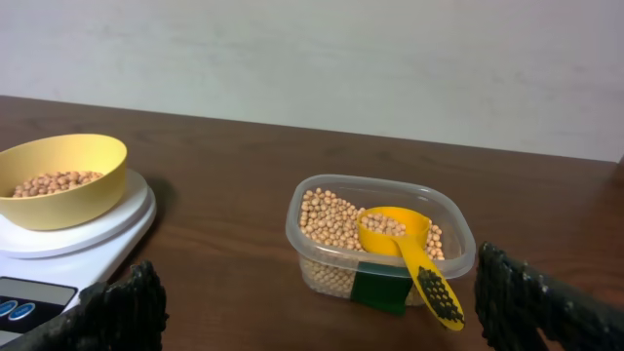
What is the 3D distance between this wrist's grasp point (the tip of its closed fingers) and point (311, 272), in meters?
0.189

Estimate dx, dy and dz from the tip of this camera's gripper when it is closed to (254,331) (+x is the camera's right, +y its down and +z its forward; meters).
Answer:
(-0.044, 0.095, 0.165)

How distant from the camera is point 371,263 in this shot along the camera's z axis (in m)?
0.238

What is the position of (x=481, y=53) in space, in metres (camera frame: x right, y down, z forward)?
(0.294, -0.206, 0.536)

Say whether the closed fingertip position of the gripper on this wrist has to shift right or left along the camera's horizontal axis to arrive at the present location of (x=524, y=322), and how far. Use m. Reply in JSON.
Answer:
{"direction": "right", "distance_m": 0.047}

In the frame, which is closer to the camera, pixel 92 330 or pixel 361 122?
pixel 92 330

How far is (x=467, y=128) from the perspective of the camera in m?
0.603

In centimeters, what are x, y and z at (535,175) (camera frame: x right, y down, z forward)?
(39.0, 0.2, 54.0)

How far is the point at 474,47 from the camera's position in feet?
1.747

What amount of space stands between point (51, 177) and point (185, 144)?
21.4cm

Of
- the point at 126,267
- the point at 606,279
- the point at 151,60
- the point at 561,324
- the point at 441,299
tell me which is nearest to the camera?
the point at 561,324

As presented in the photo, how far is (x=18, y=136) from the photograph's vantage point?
0.504 metres

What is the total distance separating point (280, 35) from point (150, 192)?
1.137 feet

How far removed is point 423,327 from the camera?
0.274m

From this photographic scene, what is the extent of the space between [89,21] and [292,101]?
0.388 m

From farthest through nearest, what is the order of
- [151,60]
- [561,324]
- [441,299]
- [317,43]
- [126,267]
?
[151,60] → [317,43] → [126,267] → [441,299] → [561,324]

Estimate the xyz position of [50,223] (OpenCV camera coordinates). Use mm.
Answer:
(-224, 43, 271)

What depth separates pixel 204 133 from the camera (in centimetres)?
56.6

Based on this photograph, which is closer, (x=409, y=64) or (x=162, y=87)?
(x=409, y=64)

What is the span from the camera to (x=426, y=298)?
0.196 meters

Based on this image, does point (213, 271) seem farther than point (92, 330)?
Yes

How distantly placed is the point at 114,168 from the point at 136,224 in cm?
6.3

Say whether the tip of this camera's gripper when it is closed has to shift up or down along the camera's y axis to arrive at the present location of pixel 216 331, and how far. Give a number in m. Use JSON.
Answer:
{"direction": "down", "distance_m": 0.094}

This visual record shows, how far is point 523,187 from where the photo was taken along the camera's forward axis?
499 millimetres

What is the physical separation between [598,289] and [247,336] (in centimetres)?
36.1

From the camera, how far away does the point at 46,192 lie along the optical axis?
11.98 inches

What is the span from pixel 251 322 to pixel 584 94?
0.668m
